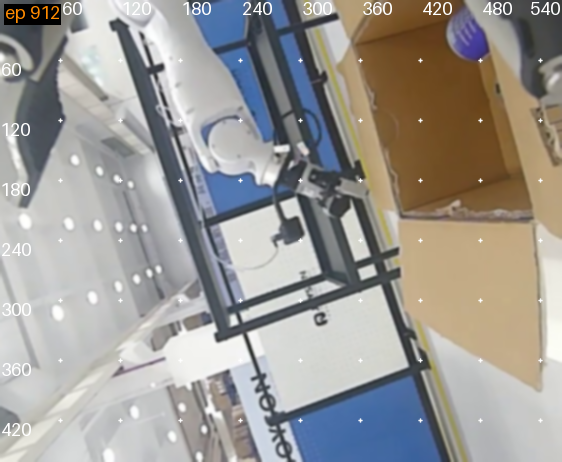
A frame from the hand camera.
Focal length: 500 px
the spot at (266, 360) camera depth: 3.37 m.
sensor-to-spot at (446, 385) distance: 3.22 m.
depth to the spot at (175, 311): 6.34 m.
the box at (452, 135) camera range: 0.63 m.
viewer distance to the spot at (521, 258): 0.35 m.
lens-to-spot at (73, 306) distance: 6.18 m.
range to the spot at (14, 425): 5.25 m.
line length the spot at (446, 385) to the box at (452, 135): 2.94 m.
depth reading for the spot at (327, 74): 3.44 m.
